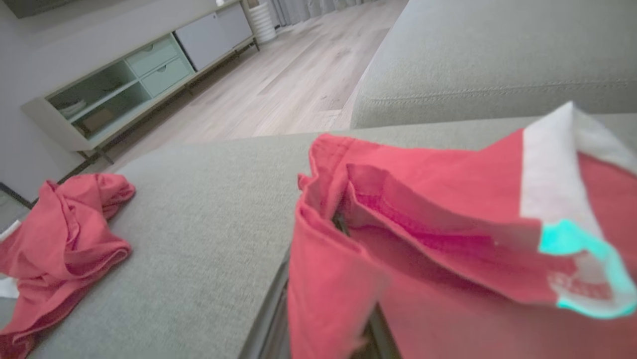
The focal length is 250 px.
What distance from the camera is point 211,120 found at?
154.3 centimetres

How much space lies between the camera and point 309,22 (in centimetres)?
289.7

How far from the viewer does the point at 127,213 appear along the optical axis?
295 mm

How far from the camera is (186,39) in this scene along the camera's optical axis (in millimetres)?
1859

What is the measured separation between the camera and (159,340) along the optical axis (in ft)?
0.515

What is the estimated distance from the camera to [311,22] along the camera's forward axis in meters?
2.877

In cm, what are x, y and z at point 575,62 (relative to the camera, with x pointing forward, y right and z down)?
(29.0, 32.3, -17.3)

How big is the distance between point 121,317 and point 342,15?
3280 mm

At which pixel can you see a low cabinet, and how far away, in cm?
(125, 85), 159.5 cm

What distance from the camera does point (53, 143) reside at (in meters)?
1.511

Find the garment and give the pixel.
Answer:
(423,224)

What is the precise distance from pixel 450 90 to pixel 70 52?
231.3 cm

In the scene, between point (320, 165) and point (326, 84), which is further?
point (326, 84)

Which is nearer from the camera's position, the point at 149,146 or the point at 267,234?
the point at 267,234

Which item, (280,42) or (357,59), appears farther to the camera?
(280,42)

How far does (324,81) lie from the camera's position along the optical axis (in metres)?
1.427

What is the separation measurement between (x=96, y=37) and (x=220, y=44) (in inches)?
34.98

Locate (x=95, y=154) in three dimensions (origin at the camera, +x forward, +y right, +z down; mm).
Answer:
(1718, -1607, -326)

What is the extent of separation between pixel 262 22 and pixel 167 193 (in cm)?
304.4
